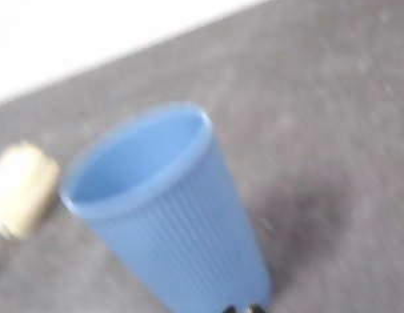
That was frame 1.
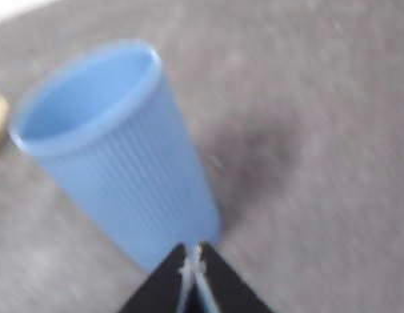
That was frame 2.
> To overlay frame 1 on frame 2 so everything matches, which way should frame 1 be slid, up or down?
up
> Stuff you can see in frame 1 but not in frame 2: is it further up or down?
up
